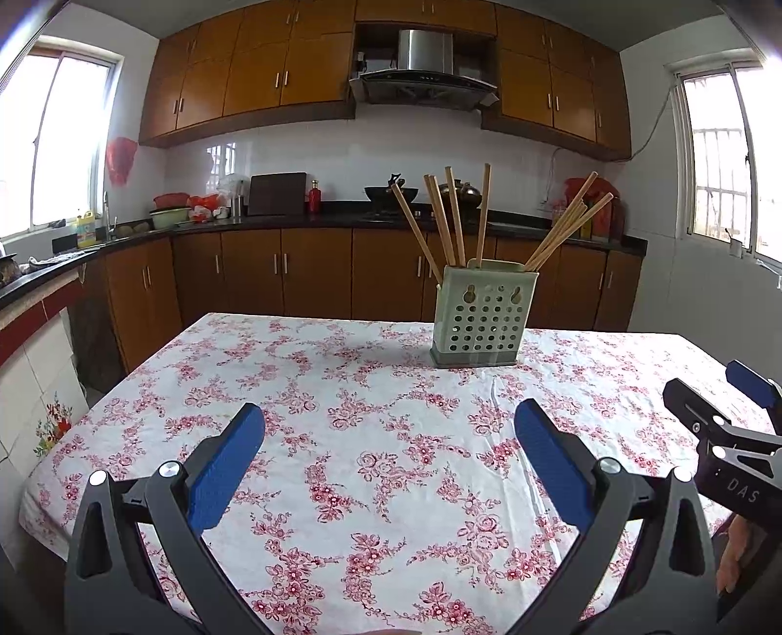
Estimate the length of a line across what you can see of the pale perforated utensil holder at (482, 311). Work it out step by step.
Physical size: about 15.8 cm
Opposite edges: (478, 366), (490, 259)
Size in the image = sqrt((490 - 478)^2 + (366 - 259)^2) = 108 px
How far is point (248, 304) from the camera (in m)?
1.601
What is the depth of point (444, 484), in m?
0.223
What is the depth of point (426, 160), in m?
1.861
